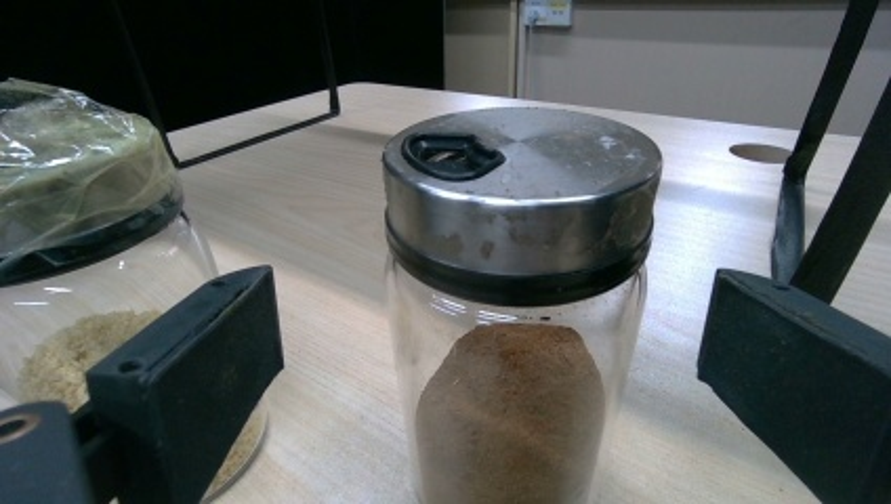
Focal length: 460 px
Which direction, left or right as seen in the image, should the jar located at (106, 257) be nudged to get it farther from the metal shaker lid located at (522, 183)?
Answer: left
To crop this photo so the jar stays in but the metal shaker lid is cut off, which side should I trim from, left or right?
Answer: right
